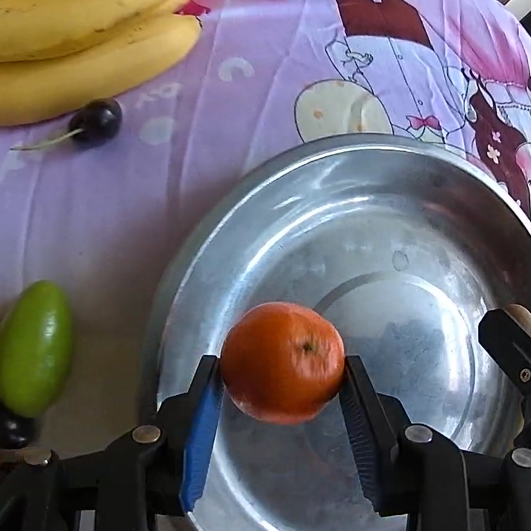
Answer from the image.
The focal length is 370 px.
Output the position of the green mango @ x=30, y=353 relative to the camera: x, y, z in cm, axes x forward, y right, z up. 11.1, -9.3, -3.0
